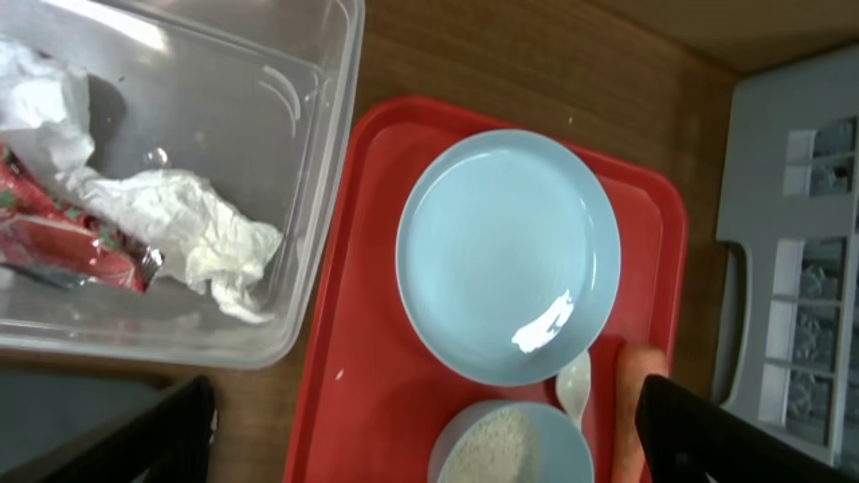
What is the 3D position of the carrot relative to the camera, given as x, y, z in cm with axes x forward, y left, z up? (33.7, -16.5, -9.2)
